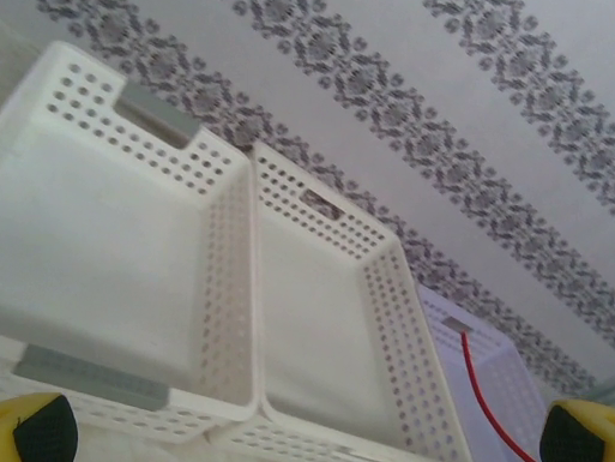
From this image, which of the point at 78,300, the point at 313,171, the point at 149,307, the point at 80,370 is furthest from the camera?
the point at 313,171

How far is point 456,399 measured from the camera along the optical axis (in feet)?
2.182

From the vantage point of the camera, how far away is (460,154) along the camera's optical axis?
0.595 meters

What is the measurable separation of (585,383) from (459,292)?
37.1 centimetres

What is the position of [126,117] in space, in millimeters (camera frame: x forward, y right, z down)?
(451, -173, -109)

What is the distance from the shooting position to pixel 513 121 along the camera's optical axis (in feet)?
1.866

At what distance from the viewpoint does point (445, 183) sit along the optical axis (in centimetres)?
62.1

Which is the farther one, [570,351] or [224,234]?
[570,351]

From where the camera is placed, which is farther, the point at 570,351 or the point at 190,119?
the point at 570,351

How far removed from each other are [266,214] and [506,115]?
312 millimetres

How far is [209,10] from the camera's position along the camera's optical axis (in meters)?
0.495

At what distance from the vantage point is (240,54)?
1.715ft

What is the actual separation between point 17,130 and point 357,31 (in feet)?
1.130

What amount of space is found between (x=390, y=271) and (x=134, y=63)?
0.402 metres

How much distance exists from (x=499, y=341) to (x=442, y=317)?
0.136 metres

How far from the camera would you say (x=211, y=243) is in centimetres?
47.4

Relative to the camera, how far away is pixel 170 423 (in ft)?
0.993

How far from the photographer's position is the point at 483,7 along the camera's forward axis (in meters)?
0.493

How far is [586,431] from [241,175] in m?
0.445

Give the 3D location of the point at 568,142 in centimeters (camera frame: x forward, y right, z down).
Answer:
(58.4, 32.2, -10.9)

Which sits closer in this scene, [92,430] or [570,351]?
[92,430]

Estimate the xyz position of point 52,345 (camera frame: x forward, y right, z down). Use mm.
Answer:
(319, -176, 79)

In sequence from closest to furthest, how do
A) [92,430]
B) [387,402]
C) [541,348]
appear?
[92,430] < [387,402] < [541,348]
